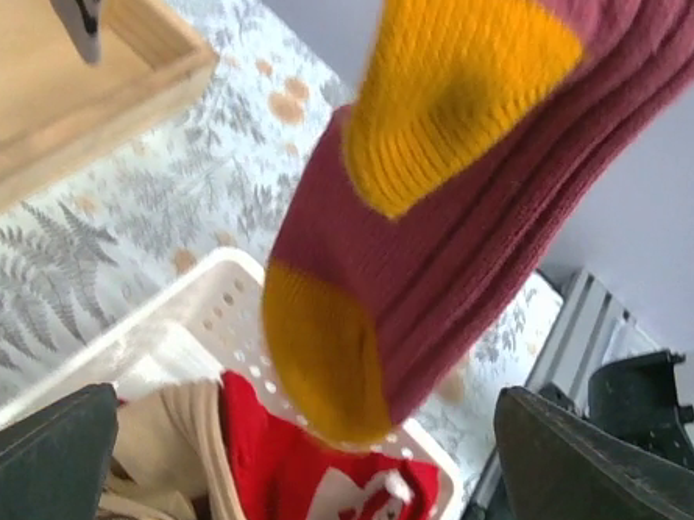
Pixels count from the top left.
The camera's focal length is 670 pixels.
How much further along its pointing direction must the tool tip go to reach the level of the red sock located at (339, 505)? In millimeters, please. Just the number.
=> 87
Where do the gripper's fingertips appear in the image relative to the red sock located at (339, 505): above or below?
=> above
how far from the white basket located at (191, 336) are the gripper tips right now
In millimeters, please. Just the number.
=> 323
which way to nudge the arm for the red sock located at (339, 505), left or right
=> right
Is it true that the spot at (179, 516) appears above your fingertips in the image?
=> no
